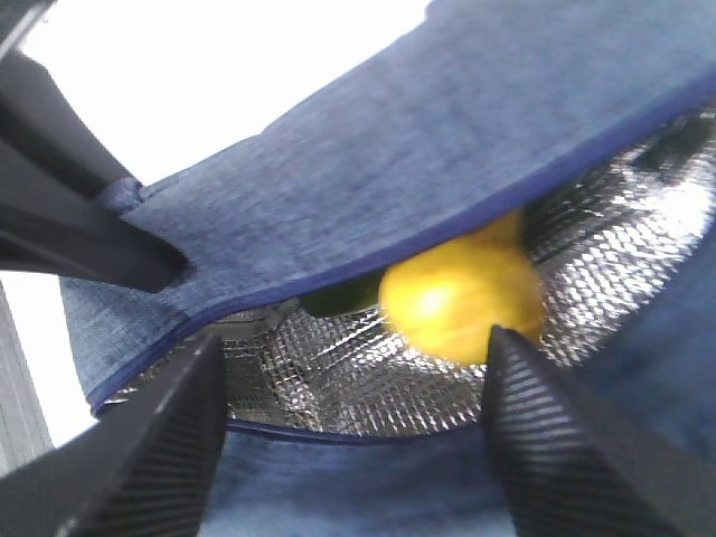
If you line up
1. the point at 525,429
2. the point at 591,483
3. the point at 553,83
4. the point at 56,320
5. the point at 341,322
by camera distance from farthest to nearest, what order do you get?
the point at 56,320, the point at 341,322, the point at 553,83, the point at 525,429, the point at 591,483

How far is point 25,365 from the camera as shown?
42.6 centimetres

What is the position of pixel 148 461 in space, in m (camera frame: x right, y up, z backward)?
(-0.029, -0.029, -0.076)

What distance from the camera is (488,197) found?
0.128m

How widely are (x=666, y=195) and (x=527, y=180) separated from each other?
18.6 centimetres

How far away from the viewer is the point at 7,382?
42.8 cm

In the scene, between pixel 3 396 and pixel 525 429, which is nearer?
pixel 525 429

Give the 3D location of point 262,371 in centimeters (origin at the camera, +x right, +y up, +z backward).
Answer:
(-6.1, -7.6, -33.9)

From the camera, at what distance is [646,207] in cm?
27.5

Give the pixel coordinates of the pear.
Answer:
(461, 300)

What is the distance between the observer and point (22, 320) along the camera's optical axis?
442mm

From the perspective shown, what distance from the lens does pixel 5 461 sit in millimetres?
402

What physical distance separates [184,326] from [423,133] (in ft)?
0.292

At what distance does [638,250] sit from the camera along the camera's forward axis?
10.69 inches

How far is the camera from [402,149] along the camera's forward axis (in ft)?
0.443

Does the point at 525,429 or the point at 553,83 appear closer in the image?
the point at 525,429
